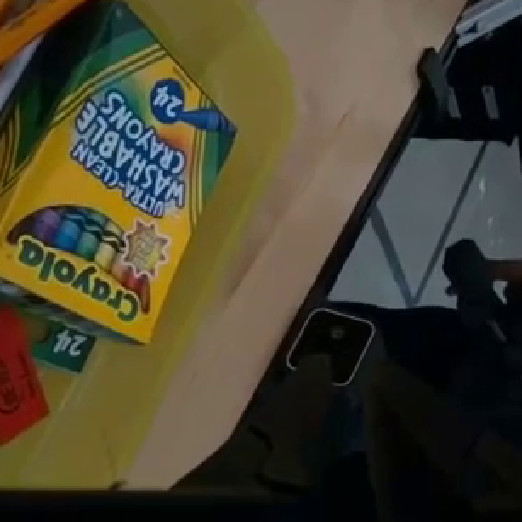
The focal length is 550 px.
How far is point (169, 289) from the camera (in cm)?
22.0
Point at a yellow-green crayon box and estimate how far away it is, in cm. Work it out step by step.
Position in the image: (82, 198)
Endpoints: (33, 310), (151, 33)
Span in the image = √((151 - 33)² + (310 - 33)²) = 301 px
Actual span ≈ 9.9 cm
Depth = focal length · actual span / span in the image = 550 · 9.9 / 301 = 18.1 cm
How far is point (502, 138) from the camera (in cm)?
64.0
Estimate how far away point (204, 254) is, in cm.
22.3
